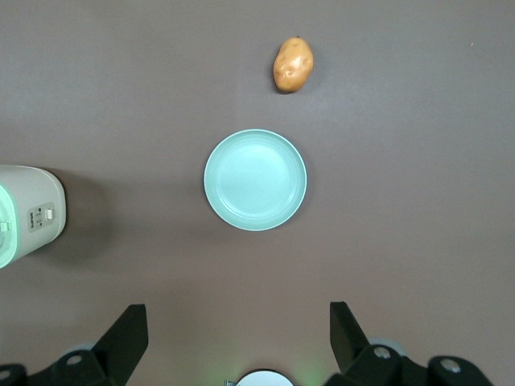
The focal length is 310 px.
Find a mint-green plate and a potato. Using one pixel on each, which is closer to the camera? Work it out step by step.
Mint-green plate: at (255, 179), depth ≈ 61.3 cm
Potato: at (293, 64), depth ≈ 53.4 cm
Compare the depths: 53.4 < 61.3
Closer: potato
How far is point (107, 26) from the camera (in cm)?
57.8
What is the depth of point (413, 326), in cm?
67.3
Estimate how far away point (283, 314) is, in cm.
67.4
